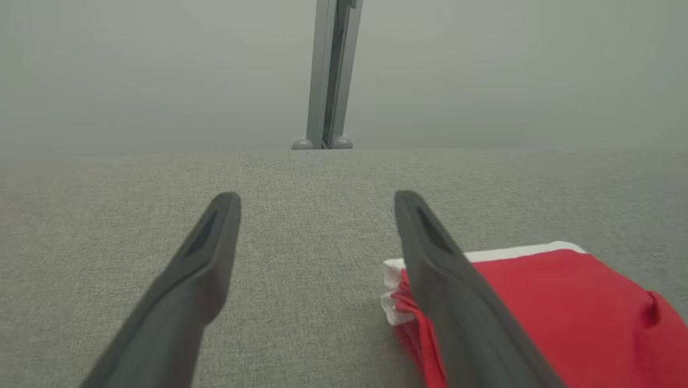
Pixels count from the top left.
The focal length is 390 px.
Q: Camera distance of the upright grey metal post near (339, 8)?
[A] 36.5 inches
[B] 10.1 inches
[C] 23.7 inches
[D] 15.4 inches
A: C
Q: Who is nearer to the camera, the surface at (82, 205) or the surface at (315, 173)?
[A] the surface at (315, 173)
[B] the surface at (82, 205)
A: B
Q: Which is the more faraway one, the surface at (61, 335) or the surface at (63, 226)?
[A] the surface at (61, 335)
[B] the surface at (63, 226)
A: B
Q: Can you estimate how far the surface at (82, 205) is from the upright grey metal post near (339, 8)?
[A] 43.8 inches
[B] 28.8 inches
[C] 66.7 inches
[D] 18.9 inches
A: D
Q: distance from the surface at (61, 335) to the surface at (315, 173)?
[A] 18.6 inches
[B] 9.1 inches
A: B
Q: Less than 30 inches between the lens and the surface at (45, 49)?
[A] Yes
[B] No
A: A
